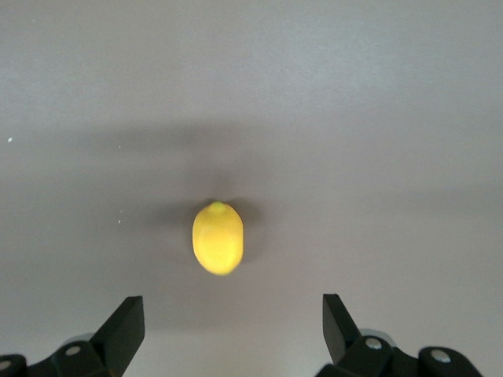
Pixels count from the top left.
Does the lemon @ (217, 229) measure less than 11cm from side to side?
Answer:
yes
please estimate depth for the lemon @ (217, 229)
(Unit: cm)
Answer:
approximately 33.7cm
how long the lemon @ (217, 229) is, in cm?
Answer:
approximately 8.4cm
